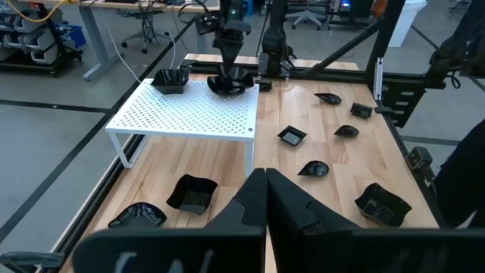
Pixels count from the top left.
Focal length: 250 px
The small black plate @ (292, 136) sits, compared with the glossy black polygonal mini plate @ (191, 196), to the right in the photo.
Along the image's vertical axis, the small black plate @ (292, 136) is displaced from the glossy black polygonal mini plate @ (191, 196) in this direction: up.
